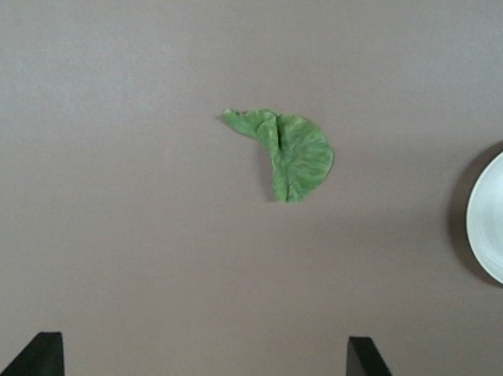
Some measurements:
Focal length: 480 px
Operator: The green wrinkled lettuce seen at (302, 155): nearer than 20 centimeters to the end effector's fingertips?
A) Yes
B) No
Robot: B
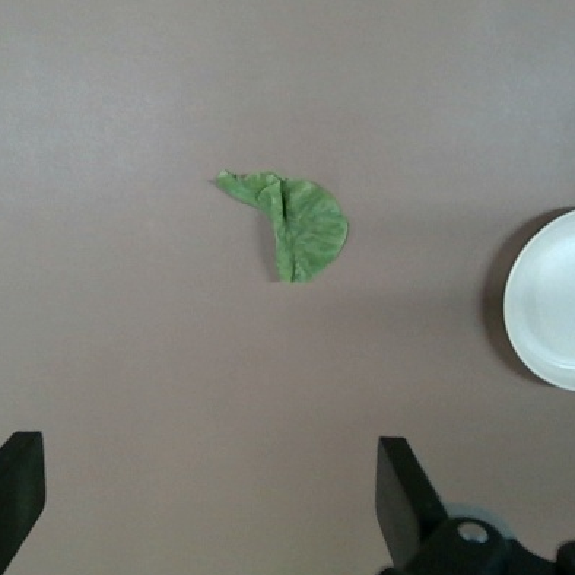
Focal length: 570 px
Operator: The green wrinkled lettuce seen at (308, 222): nearer than 70 centimeters to the end effector's fingertips?
A) No
B) Yes
Robot: B
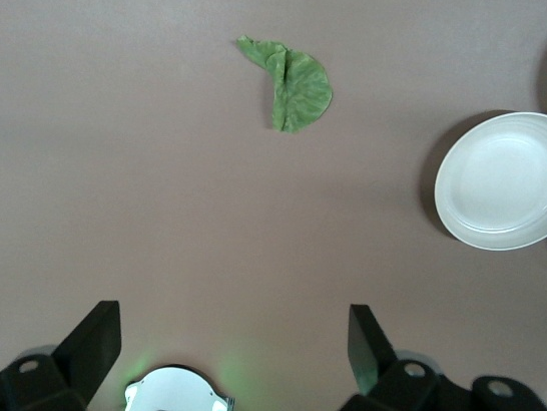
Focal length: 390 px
Operator: The green wrinkled lettuce seen at (302, 86): nearer than 20 centimeters to the end effector's fingertips?
A) Yes
B) No
Robot: B
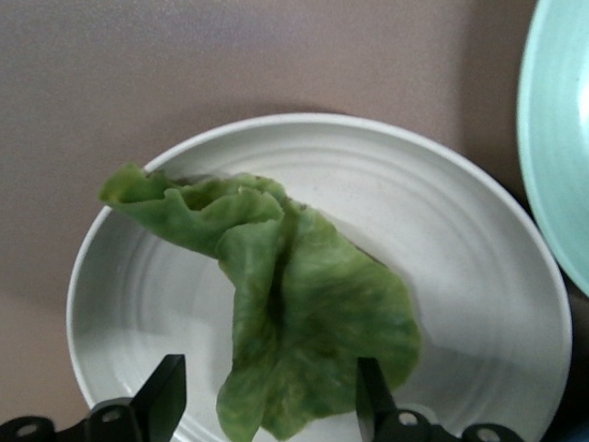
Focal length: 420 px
Operator: The lettuce seen at (318, 306): nearer than 6 centimeters to the end effector's fingertips?
A) Yes
B) No
Robot: A
